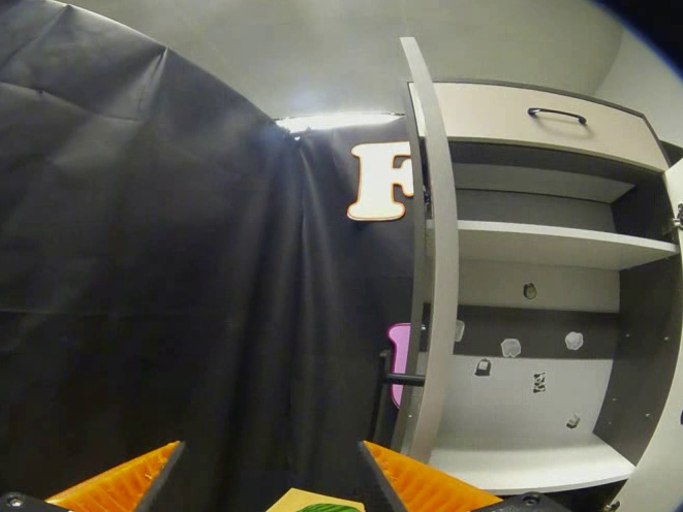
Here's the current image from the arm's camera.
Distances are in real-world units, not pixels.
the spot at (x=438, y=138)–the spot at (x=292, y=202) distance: 1006 mm.
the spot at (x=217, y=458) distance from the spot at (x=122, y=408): 387 mm.
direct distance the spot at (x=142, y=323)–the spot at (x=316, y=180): 959 mm.
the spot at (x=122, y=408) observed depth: 385 mm.
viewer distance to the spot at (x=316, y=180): 1266 mm.
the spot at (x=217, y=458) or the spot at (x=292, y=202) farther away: The spot at (x=292, y=202).
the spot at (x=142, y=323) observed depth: 459 mm.
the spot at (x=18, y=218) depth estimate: 250 mm.
